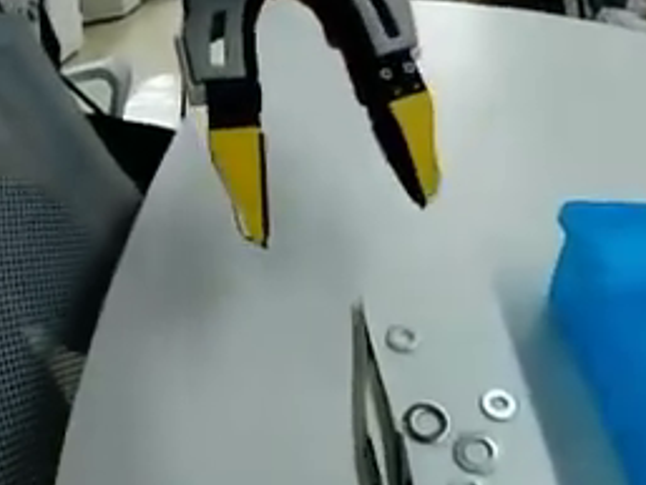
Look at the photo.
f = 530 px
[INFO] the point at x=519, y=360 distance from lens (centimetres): 22.3
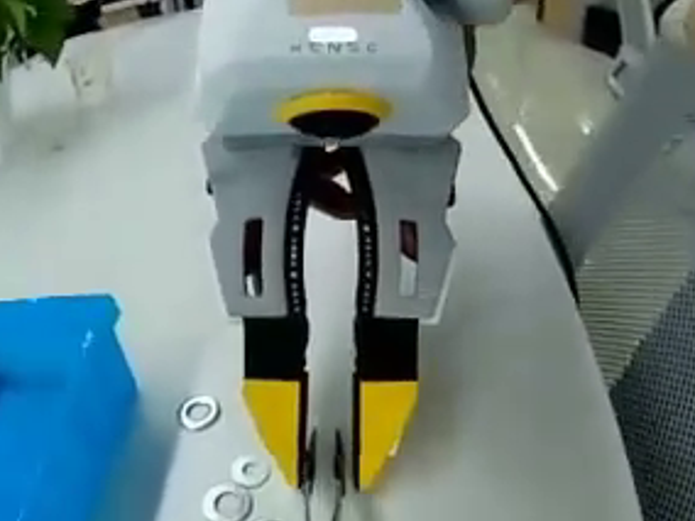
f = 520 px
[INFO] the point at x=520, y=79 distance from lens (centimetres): 321.1
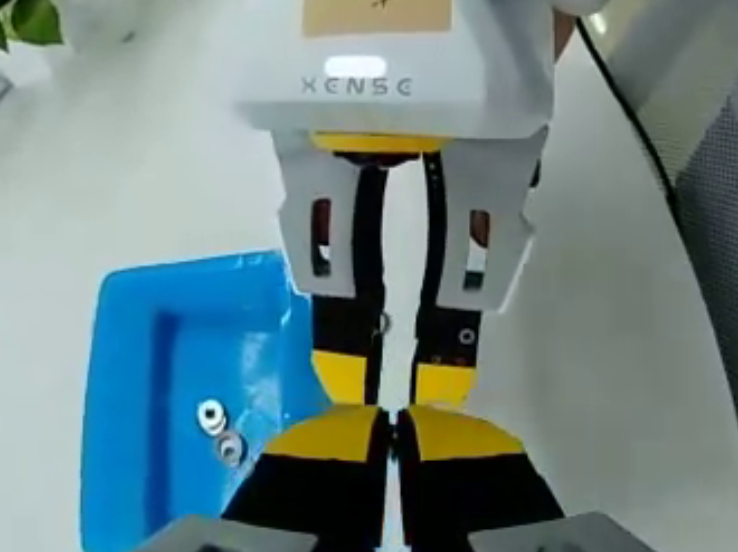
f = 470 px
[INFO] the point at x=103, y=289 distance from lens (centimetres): 24.2
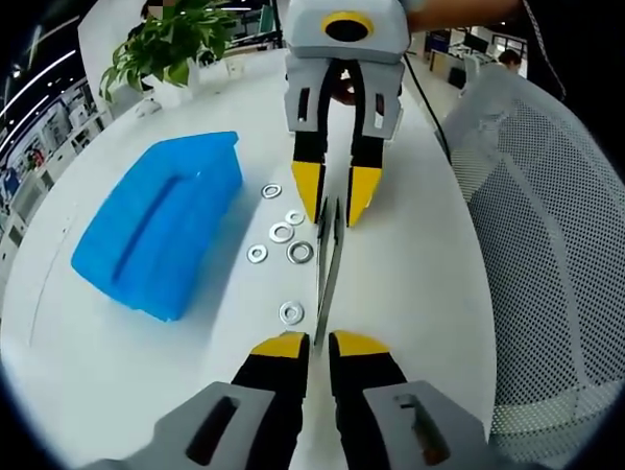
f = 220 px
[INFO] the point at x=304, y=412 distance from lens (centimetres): 9.6
